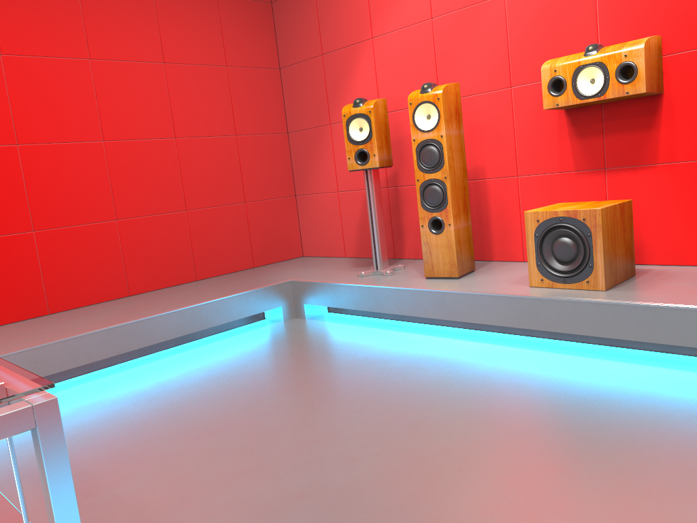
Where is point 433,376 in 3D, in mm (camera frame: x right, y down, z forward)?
(354, 481, 2518)

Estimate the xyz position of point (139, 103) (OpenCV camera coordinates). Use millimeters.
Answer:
(-1368, -1033, 3957)

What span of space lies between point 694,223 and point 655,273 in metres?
0.31

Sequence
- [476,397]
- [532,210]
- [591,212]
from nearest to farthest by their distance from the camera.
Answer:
[476,397], [591,212], [532,210]

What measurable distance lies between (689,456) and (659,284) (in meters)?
1.13

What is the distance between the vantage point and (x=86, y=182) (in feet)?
12.2

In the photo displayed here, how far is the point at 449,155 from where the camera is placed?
10.4 feet

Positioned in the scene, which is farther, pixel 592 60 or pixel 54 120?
pixel 54 120

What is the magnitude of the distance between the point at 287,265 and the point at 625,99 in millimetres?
2528

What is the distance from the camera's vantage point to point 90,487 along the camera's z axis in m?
1.88

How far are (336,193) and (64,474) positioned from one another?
157 inches

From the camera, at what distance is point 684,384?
215 centimetres

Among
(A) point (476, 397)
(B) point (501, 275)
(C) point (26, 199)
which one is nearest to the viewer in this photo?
(A) point (476, 397)

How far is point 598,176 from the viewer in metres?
3.15

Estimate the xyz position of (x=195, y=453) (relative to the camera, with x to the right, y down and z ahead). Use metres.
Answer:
(-0.52, 0.65, 2.04)

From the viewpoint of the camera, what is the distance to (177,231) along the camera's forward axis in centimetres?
416

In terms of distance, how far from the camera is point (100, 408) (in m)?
2.59

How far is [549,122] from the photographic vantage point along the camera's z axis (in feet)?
10.8

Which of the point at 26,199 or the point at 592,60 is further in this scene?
the point at 26,199

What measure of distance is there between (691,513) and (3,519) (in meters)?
1.42

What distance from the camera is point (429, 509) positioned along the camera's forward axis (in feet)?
5.08

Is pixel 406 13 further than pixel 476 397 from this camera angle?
Yes

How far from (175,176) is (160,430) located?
7.50ft
